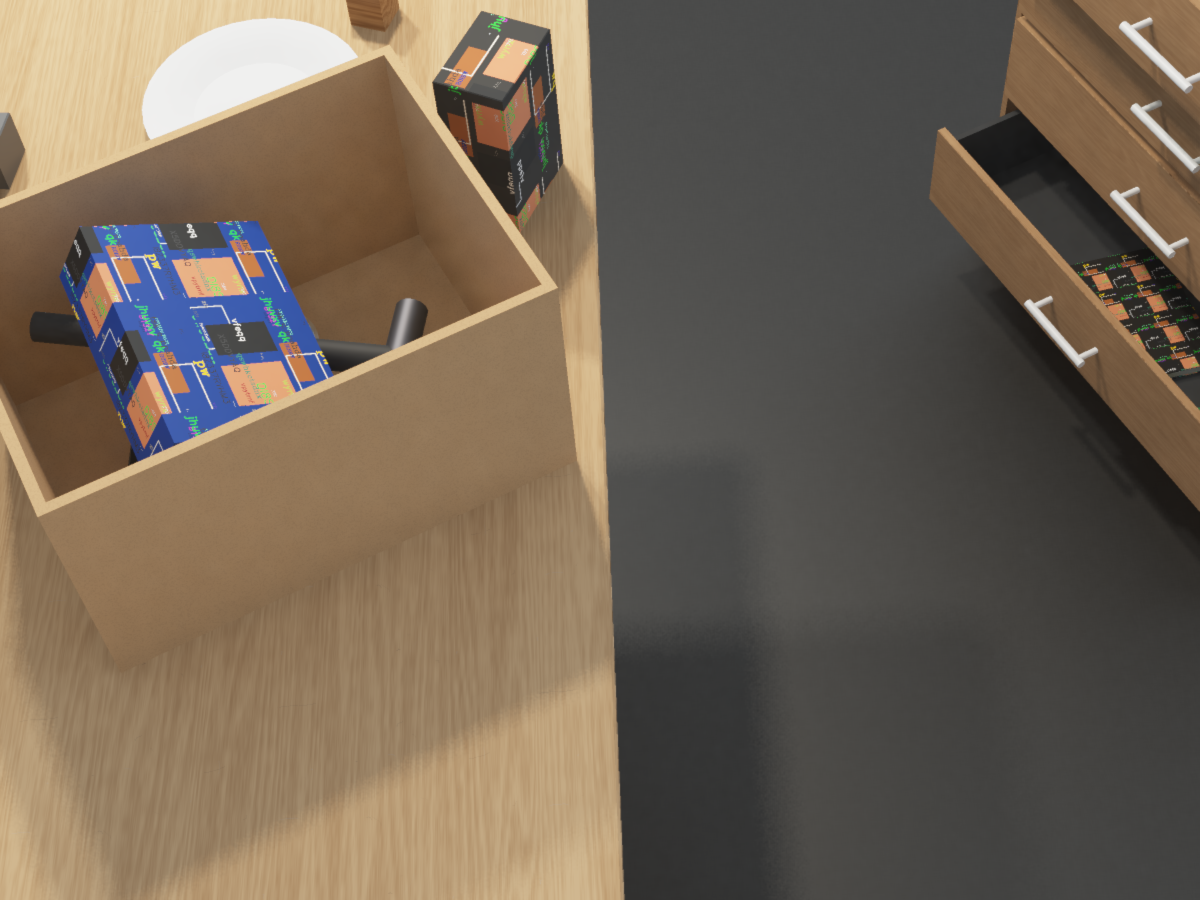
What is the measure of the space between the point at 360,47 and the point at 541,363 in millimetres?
569

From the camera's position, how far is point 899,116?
3.025 m

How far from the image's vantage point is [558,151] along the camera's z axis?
5.732 ft

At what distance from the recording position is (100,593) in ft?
4.578

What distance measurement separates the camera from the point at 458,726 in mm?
1437

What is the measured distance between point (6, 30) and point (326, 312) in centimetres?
52.5

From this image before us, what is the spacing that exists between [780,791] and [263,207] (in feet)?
3.636

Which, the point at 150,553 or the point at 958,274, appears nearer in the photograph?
the point at 150,553

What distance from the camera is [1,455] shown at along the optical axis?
63.32 inches

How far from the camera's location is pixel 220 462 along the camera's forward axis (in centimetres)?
135.3

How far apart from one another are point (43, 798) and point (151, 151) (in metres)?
0.505

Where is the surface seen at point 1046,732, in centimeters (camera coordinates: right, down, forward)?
(56.0, 35.4, 239.3)

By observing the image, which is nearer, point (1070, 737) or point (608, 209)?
point (1070, 737)

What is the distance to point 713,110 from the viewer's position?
3056mm

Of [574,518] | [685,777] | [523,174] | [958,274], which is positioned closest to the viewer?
[574,518]

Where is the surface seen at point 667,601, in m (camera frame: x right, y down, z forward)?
(0.090, 0.201, 2.533)

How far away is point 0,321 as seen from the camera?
5.105ft

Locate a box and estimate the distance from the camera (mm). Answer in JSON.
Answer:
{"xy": [504, 109], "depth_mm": 1597}
